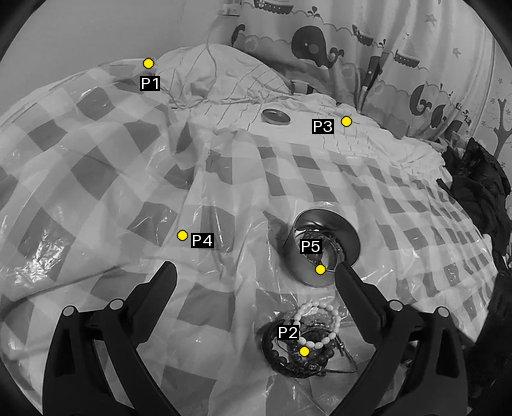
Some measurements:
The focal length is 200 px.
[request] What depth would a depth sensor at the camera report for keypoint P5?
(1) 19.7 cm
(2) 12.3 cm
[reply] 1
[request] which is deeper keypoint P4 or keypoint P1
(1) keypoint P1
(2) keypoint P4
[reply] 1
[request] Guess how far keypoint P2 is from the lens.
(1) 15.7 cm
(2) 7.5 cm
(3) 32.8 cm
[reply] 1
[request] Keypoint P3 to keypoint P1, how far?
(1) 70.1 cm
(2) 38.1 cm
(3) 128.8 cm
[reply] 1
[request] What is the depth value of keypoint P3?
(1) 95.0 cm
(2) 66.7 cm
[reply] 2
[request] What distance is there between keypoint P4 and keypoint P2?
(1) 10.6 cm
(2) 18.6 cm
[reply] 2
